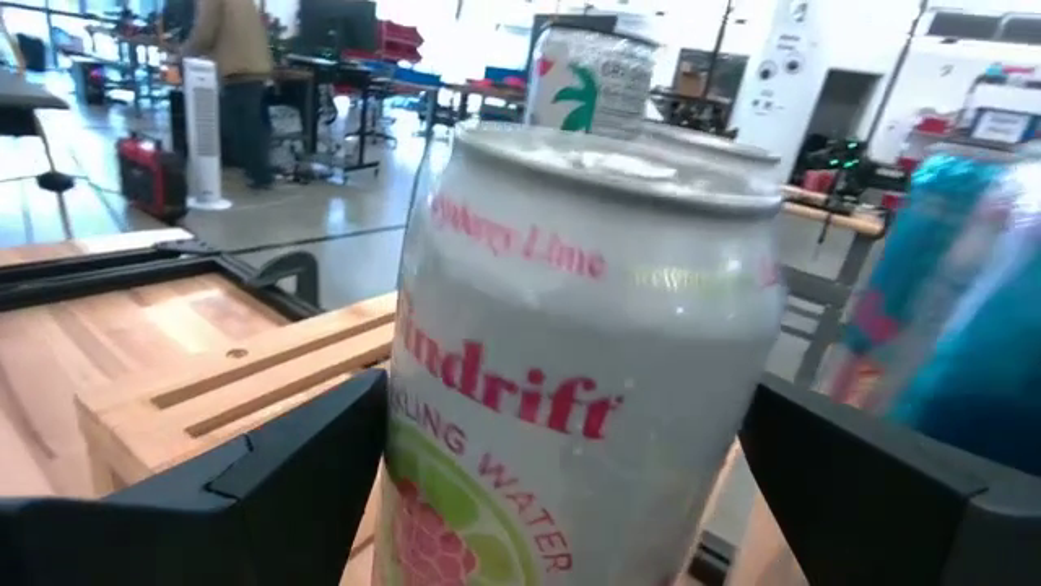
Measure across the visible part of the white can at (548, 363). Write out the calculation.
Real size ≈ 5.7 cm
Edges: (392, 350), (755, 381)
Size in pixels = √((755 - 392)² + (381 - 350)²) = 364 px
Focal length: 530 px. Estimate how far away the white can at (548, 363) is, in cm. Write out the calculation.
Depth = focal length · real size / size in pixels = 530 · 5.7 / 364 = 8.3 cm
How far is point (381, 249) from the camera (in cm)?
318.9
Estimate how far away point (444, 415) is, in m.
0.078
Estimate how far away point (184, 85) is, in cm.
317.2
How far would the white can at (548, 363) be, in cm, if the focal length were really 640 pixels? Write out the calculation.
Depth = focal length · real size / size in pixels = 640 · 5.7 / 364 = 10.0 cm
